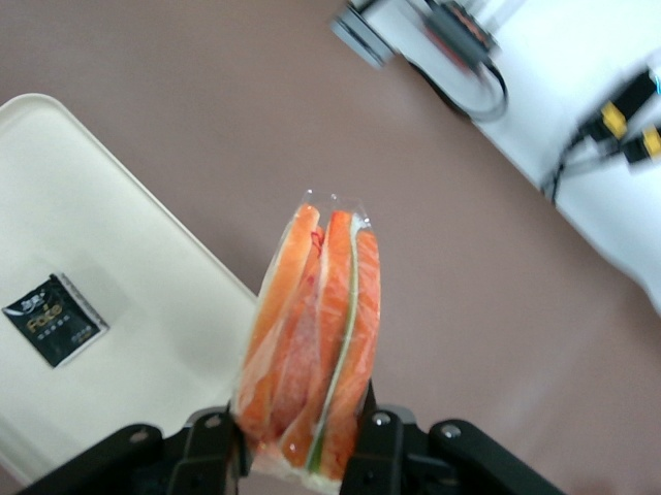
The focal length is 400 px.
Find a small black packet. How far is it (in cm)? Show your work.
Location: (54, 317)
Edges: (31, 290), (81, 348)
Size in pixels = sqrt((81 - 31)^2 + (348 - 290)^2) = 77 px
Real size ≈ 7.1 cm
Distance from the camera = focal length * real size / size in pixels = 400 * 7.1 / 77 = 36.9 cm
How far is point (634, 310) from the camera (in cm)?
49.8
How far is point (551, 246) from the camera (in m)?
0.489
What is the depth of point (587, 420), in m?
0.472
